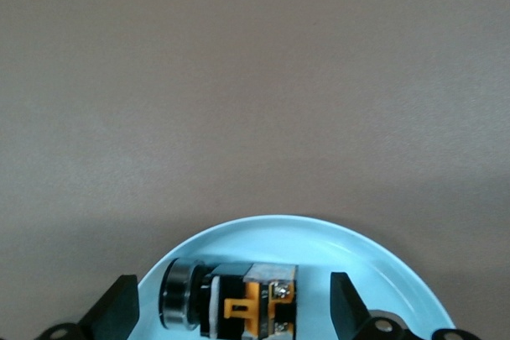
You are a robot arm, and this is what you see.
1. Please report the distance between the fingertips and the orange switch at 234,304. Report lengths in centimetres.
1.9
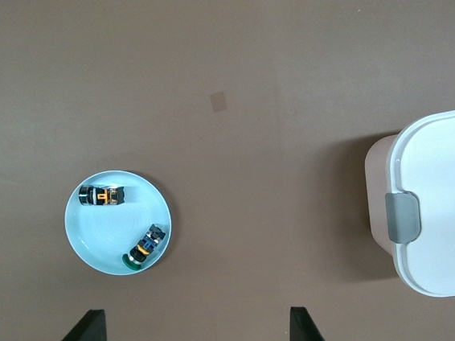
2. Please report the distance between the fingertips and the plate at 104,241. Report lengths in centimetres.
43.5
